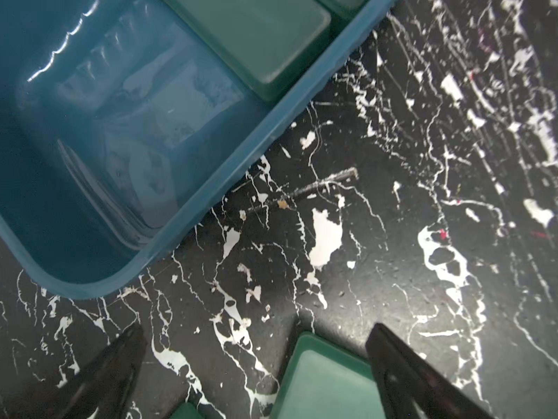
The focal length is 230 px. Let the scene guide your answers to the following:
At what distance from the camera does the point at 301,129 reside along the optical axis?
0.192m

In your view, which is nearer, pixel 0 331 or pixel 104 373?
pixel 104 373

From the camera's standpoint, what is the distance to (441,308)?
17.6 cm

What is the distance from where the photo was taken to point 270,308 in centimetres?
18.2

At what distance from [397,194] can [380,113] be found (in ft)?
0.200

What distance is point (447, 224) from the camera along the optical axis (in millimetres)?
181

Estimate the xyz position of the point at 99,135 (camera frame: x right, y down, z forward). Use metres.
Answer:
(-0.164, -0.064, 0.199)

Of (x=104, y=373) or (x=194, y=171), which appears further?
(x=194, y=171)

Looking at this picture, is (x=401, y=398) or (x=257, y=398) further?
(x=257, y=398)

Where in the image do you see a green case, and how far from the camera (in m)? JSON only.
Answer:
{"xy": [325, 381], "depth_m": 0.153}

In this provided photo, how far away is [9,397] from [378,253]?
0.332m

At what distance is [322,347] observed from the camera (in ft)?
0.533

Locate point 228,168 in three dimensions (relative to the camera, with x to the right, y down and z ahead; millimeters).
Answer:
(-27, -20, 120)

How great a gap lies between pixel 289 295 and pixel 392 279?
7.6cm

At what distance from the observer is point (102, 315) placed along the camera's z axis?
18.8cm

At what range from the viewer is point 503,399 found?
0.170 metres

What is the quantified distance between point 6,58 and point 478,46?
38.4cm

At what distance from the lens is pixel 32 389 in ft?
0.610
